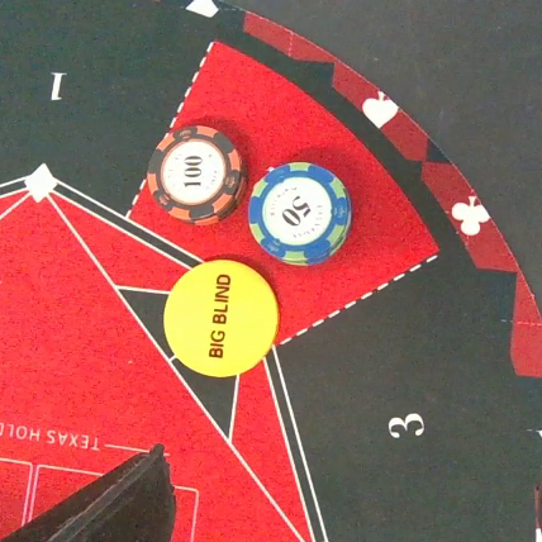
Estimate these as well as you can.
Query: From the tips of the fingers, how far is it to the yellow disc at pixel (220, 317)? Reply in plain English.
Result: Distance from the fingertips to the yellow disc at pixel (220, 317): 12.4 centimeters.
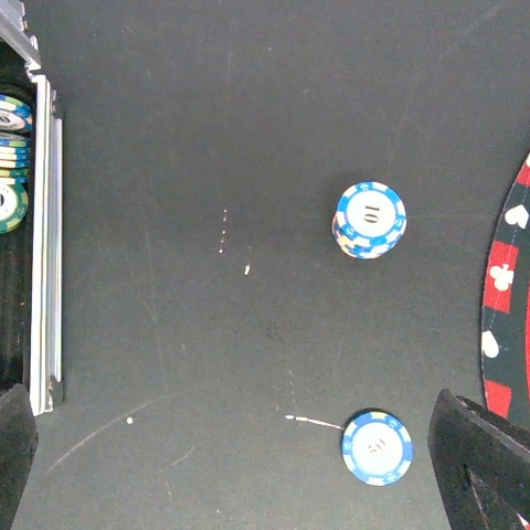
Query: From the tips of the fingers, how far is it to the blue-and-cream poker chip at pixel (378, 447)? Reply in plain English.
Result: Distance from the fingertips to the blue-and-cream poker chip at pixel (378, 447): 18.5 centimeters.
